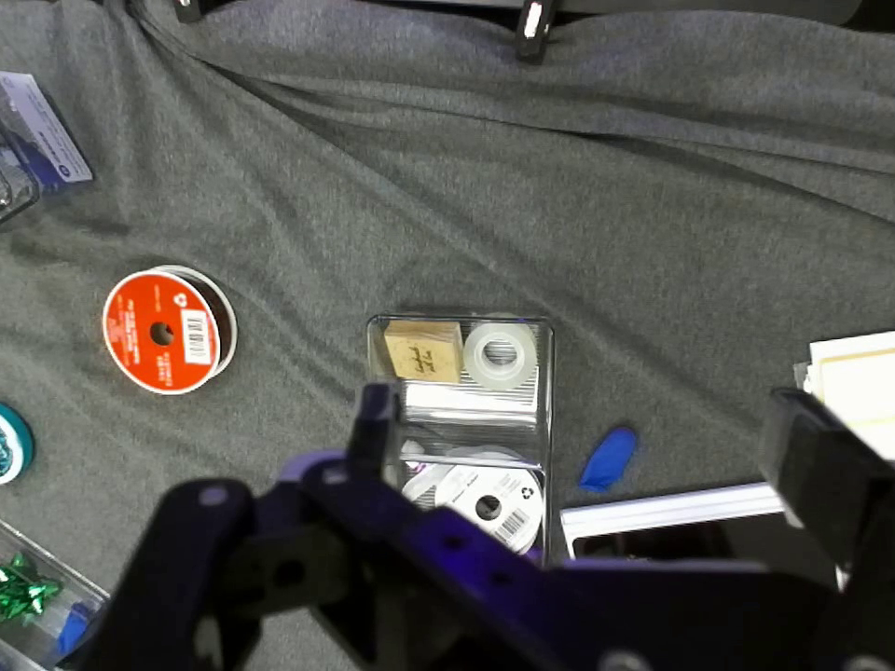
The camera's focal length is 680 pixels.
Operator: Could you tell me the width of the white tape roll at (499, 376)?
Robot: Close to 5.3 centimeters.
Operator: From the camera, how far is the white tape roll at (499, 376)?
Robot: About 51.1 centimeters.
